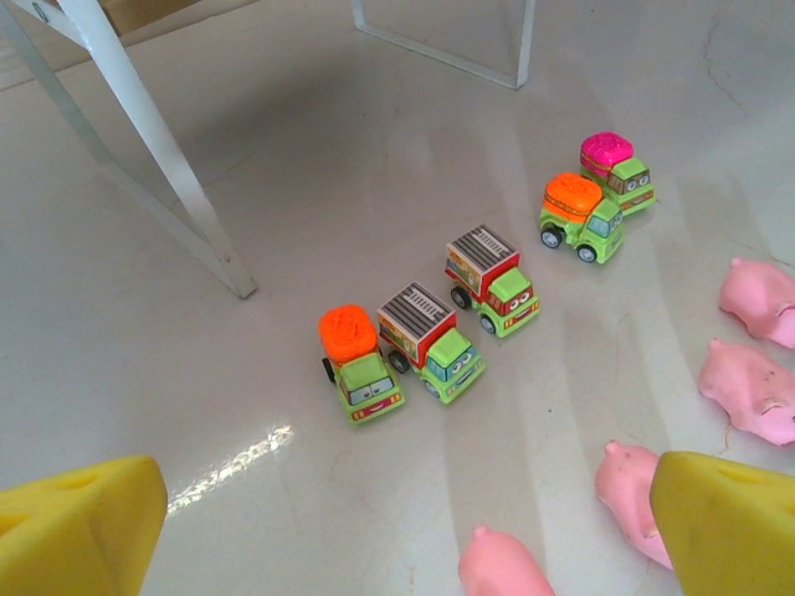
If the shelf leg located at [137, 124] is tapped gently on its left side as the camera sees it, so it shifts a bit, are the trucks located at [429, 342] and the shelf leg located at [137, 124] further apart or closer together afterwards? closer together
Reading across the image the way English is read, which one comes later, the shelf leg located at [137, 124] or the trucks located at [429, 342]? the trucks
